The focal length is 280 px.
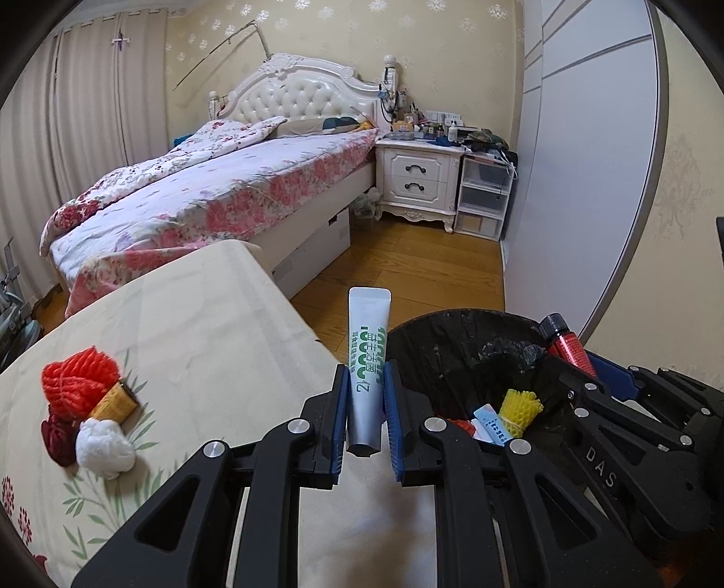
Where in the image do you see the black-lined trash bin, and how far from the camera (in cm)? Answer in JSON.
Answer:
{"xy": [457, 335], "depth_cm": 32.3}

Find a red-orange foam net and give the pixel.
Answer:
(76, 379)

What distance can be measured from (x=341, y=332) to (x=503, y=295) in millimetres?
800

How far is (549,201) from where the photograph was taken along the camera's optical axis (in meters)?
0.717

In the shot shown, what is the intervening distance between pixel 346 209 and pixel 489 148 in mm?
959

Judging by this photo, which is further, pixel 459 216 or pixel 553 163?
pixel 459 216

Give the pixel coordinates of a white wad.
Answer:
(103, 446)

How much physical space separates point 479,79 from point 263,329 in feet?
6.960

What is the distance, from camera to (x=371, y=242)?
161.0cm

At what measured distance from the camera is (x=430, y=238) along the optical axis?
1.665 m

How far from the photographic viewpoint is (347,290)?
1277mm

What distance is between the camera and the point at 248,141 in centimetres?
143.0

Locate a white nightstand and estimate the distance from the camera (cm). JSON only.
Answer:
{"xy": [419, 182], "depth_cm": 158.3}

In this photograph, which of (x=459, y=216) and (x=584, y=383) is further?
(x=459, y=216)

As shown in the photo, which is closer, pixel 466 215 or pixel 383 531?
pixel 383 531

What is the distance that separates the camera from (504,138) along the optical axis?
60.02 inches

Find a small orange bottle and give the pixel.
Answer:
[113, 400]

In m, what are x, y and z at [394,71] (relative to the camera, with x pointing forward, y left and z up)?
(1.431, -0.201, 1.625)

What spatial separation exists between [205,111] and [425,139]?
238.8cm

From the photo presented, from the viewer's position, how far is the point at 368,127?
1.673 m

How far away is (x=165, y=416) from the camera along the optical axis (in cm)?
14.6

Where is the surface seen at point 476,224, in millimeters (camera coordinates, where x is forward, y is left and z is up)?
(1660, -718, 516)

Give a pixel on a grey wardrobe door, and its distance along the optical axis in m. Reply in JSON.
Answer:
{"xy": [583, 158], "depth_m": 0.437}
